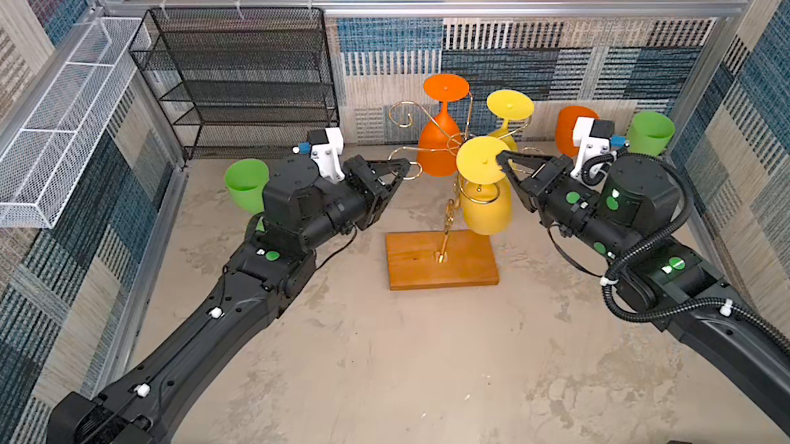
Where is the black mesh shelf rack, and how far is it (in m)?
(224, 76), 1.115 m
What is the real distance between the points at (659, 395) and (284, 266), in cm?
69.1
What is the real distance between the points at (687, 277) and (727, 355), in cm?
8.0
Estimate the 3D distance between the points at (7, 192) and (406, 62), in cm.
73.9
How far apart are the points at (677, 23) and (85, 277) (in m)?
1.245
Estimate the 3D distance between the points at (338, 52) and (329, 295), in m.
0.506
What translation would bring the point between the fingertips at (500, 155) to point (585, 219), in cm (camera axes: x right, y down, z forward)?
8.2, 8.4, -9.5
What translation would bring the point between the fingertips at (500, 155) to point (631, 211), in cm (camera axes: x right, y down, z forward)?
10.3, 7.2, -17.1
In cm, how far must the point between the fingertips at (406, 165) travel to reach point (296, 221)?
21.6
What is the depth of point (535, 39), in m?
1.074
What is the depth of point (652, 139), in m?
1.038
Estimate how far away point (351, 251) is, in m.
1.053
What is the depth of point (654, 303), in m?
0.528
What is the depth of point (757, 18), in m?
0.967
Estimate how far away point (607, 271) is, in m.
0.540
